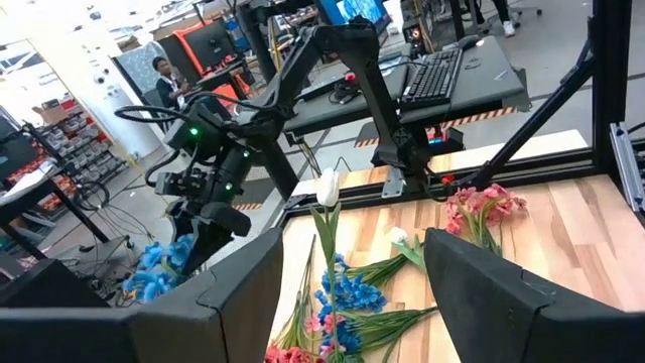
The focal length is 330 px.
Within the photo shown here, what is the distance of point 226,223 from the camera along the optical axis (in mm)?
417

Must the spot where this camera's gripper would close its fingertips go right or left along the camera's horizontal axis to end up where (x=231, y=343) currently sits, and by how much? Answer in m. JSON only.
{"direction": "left", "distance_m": 0.029}

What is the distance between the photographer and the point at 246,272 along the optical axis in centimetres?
7.3

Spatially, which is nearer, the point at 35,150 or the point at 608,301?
the point at 608,301

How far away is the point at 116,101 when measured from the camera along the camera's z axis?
201.95 inches

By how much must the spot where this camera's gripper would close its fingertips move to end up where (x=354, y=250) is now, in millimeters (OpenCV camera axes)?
(53, 125, 605)

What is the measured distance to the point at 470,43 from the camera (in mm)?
1283

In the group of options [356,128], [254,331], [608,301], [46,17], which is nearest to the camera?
[254,331]

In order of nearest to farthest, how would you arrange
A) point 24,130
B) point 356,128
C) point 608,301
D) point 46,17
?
1. point 608,301
2. point 24,130
3. point 356,128
4. point 46,17

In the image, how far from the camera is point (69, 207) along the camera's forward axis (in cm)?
283.3

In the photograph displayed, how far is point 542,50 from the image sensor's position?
10.173 ft

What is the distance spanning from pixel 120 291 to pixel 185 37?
2762mm

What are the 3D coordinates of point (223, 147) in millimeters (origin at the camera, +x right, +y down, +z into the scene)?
(-155, -56, 496)

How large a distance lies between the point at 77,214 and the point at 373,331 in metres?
3.38

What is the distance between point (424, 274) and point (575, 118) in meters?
2.06

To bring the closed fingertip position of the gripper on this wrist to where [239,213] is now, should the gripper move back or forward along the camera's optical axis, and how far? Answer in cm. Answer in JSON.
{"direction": "forward", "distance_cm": 32.4}

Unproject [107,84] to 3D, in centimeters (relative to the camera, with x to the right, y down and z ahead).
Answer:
(-337.3, -155.2, 499.9)

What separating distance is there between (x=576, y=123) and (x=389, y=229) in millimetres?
1923

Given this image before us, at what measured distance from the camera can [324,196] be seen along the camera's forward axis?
40.4 centimetres

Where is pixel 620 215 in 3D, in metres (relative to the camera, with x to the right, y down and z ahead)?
(0.485, 0.050, 0.531)

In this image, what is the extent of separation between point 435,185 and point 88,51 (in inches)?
230.57

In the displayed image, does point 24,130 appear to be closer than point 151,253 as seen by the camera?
No

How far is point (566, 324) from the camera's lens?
0.169 feet

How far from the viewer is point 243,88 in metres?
4.23

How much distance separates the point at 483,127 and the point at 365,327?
2.25 metres

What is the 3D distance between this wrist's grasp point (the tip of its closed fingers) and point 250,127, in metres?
0.42
